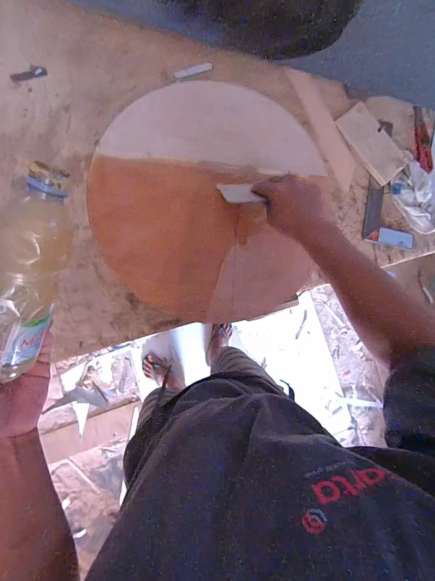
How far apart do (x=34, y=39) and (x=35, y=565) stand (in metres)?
0.865

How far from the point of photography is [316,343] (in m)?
1.417

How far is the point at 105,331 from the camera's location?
0.569 meters

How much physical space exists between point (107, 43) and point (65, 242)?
432mm

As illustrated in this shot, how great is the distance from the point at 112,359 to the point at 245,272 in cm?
97.1

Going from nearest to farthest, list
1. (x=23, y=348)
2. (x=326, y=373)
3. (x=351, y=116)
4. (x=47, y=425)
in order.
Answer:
(x=23, y=348)
(x=351, y=116)
(x=47, y=425)
(x=326, y=373)

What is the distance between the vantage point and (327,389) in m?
1.380

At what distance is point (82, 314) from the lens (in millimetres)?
567

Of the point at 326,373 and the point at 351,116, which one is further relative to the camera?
the point at 326,373

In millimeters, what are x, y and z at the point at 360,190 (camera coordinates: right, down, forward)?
(329, -231, 629)

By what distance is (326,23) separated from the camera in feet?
1.900

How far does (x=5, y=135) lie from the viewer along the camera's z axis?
0.543 meters

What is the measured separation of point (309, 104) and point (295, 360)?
3.686 feet

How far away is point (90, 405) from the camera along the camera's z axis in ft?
4.136

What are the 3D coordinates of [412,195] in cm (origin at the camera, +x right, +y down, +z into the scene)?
(46.1, -22.3, 64.4)

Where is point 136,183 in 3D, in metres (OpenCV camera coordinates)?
(-0.162, -0.214, 0.545)

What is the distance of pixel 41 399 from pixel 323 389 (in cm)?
133.7

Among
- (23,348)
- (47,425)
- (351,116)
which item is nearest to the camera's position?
(23,348)

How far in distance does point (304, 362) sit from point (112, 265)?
1.143 meters

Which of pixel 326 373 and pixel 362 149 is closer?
pixel 362 149

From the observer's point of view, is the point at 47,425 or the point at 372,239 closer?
the point at 372,239

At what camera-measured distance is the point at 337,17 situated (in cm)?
57.0

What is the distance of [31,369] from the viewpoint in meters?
0.322
